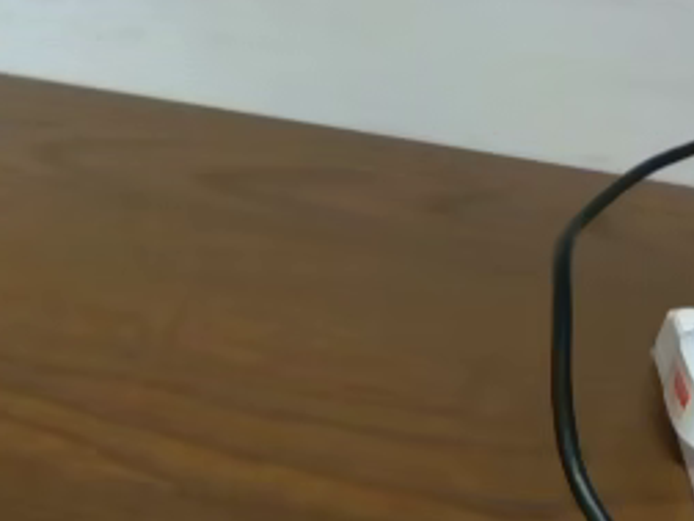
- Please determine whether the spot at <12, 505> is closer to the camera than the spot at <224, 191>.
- yes
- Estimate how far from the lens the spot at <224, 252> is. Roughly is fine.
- 18 inches
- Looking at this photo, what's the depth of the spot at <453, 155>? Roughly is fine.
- 24 inches
